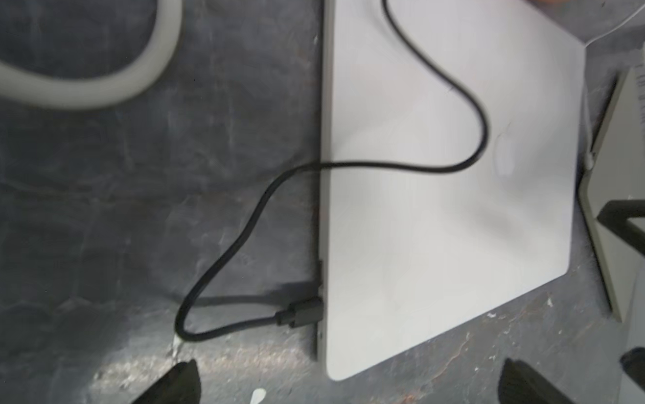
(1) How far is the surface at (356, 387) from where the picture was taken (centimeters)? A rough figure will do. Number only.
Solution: 18
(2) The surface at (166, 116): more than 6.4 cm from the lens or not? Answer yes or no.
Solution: yes
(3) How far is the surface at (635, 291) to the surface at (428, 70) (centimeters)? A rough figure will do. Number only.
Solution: 74
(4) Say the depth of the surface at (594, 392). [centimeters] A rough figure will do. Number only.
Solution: 47
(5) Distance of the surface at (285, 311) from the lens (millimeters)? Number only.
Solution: 142
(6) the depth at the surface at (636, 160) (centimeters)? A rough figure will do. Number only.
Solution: 45
